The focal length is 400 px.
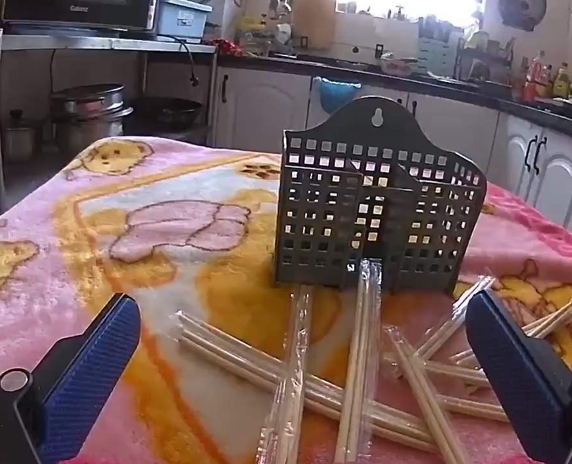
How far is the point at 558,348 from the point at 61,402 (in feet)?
1.172

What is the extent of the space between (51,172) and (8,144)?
179 mm

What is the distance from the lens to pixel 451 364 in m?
0.260

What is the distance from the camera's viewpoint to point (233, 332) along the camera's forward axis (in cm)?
27.9

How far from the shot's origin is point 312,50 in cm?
201.2

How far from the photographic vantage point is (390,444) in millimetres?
198

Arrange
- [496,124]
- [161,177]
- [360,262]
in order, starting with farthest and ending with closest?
1. [496,124]
2. [161,177]
3. [360,262]

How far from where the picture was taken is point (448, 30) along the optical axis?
1841 millimetres

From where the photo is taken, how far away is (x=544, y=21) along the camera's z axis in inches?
65.01

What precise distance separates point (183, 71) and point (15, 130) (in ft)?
3.121

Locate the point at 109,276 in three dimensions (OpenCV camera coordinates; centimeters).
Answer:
(-15.1, 4.1, 31.9)

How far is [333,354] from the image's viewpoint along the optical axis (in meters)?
0.270

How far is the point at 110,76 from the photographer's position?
145.5 cm

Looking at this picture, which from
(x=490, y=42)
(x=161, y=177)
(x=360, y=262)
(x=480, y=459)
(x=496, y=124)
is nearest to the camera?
(x=480, y=459)

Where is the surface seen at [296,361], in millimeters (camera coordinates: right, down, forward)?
(6, 85, 250)

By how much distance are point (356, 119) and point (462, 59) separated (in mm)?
1837

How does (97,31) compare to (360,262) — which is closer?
(360,262)

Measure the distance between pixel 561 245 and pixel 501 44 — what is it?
5.926 feet

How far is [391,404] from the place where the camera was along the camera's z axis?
22.6 centimetres

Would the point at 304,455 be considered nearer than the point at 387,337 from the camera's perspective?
Yes

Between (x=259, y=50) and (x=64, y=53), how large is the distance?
102.9 cm

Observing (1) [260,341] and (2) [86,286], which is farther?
(2) [86,286]

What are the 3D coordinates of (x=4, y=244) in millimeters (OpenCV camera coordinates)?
(-282, 20, 329)
